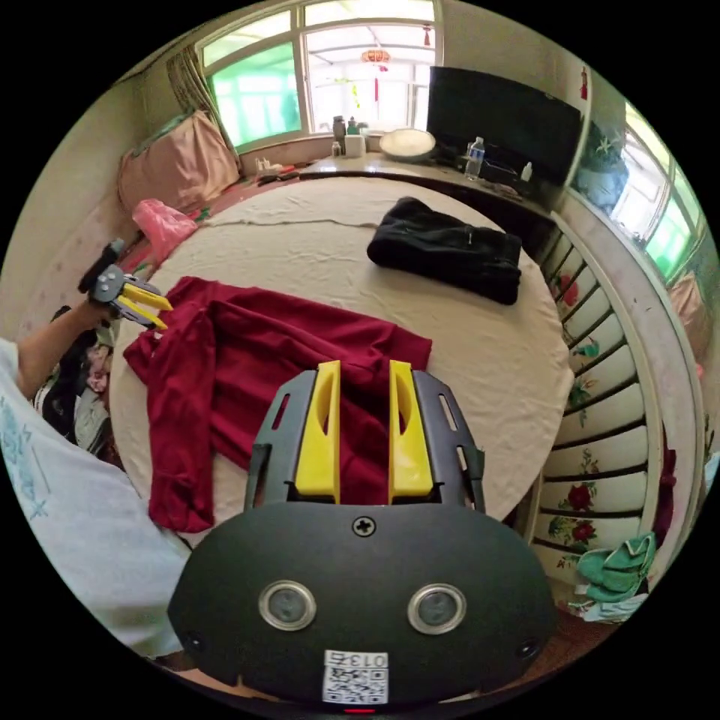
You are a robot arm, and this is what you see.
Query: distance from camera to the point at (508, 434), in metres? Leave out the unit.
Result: 0.249
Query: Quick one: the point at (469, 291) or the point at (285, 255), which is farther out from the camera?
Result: point at (285, 255)
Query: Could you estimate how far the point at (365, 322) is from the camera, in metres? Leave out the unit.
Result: 0.308
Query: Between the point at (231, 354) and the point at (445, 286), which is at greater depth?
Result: point at (445, 286)
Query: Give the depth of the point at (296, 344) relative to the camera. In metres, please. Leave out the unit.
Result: 0.279
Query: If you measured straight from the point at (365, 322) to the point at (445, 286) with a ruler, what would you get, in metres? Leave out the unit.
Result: 0.190
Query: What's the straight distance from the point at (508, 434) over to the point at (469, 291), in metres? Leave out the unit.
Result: 0.273
